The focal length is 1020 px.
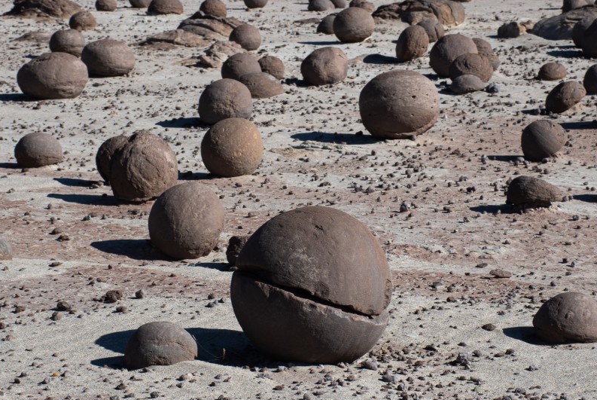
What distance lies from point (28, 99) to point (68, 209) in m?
4.52

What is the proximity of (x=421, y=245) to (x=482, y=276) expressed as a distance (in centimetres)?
69

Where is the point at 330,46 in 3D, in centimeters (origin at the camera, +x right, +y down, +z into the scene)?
(46, -224, 1480)

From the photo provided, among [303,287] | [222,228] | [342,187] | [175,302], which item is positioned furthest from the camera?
[342,187]

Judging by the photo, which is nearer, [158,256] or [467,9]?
[158,256]

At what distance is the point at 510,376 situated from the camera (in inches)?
205

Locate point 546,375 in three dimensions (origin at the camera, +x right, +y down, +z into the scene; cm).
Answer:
(128, 90, 522)

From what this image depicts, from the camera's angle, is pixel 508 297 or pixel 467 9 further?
pixel 467 9

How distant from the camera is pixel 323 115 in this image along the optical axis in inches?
452

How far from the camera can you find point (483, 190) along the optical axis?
28.9ft

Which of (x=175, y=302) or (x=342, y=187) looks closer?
(x=175, y=302)

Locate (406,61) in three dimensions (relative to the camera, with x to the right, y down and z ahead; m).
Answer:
(1.50, -1.91, 13.99)

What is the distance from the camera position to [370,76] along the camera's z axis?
13.2 meters

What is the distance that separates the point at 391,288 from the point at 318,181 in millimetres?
3848

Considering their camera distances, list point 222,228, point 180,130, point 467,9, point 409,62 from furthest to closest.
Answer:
point 467,9, point 409,62, point 180,130, point 222,228

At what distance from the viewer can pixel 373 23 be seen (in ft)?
50.6

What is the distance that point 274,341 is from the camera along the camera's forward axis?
5.16 meters

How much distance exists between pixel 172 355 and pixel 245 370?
0.38 metres

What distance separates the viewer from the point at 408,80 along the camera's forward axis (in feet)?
33.5

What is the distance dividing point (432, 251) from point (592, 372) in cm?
222

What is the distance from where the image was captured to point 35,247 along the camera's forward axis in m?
7.25

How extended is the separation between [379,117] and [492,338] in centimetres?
472

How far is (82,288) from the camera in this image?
21.1ft
